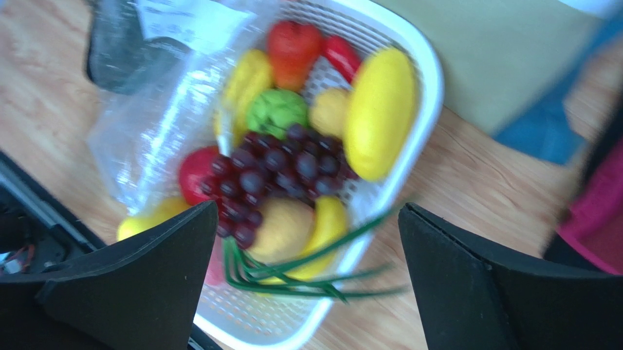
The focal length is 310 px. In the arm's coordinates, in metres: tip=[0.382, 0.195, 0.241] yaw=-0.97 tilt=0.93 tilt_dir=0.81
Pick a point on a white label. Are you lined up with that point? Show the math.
White label: pixel (197, 22)
Going straight down, the gripper lands at: (359, 191)
Offset right in the image ≈ -0.149 m
Offset up in the image ≈ 0.172 m
Image right, in the arm's axes = (cos(yaw), sin(yaw)) = (cos(-0.97), sin(-0.97)) = (0.565, -0.825)
Image up, in the arm's axes = (-sin(yaw), cos(yaw)) = (0.825, 0.565)
Move = offset right × image right + offset up × image up = -0.149 × (0.565, -0.825) + 0.172 × (0.825, 0.565) = (0.058, 0.220) m
Target = tip + move = (0.382, 0.195) + (0.058, 0.220) = (0.440, 0.415) m
Distance to move = √(0.058² + 0.220²) = 0.228 m
Lined up (within 0.02 m)? 0.228 ≥ 0.02, so no
